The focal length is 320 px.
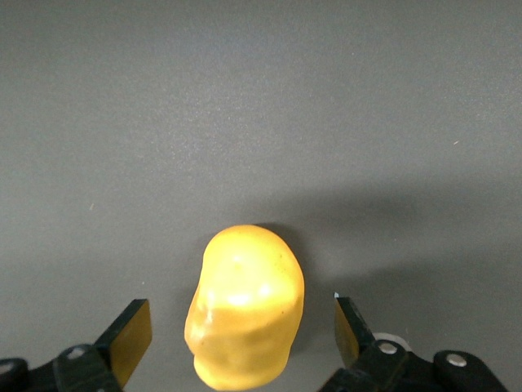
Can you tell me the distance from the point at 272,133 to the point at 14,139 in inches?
6.59

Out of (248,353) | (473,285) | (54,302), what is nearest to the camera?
(248,353)

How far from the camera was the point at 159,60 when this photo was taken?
0.629 feet

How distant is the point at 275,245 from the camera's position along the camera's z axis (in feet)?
0.525

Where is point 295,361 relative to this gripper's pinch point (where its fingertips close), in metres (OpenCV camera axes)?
(0.030, 0.039, 0.033)

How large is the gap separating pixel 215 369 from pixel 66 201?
14.1 centimetres

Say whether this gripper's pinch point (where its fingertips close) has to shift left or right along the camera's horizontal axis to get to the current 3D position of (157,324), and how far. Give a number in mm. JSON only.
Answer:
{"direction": "left", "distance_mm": 58}

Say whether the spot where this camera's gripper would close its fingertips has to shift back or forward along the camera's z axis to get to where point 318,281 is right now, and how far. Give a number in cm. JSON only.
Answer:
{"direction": "forward", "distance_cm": 2.8}

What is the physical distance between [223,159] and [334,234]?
81mm

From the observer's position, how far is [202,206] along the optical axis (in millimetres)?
196

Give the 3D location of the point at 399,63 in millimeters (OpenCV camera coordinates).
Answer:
(78, -78, 180)

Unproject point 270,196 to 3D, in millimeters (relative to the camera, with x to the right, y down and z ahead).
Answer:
(4, -2, 192)

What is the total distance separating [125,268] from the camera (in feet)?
0.666

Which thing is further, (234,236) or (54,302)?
(54,302)

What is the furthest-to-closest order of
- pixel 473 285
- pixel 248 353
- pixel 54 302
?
pixel 54 302 > pixel 473 285 > pixel 248 353

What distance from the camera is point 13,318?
0.696 feet

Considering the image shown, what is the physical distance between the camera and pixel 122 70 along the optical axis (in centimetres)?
19.4

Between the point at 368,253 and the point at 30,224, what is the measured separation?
8.57 inches

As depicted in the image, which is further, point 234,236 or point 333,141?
point 333,141

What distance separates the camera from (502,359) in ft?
0.612

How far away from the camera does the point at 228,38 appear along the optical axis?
18.7 centimetres

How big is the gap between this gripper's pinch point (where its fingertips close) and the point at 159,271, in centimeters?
6.9

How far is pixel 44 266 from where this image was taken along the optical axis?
8.18 inches

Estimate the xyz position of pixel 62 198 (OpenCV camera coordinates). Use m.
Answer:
(-0.130, 0.000, 0.203)

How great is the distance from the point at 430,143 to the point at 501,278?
89 mm

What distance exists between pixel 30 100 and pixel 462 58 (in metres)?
0.263

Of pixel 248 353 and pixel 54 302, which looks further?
pixel 54 302
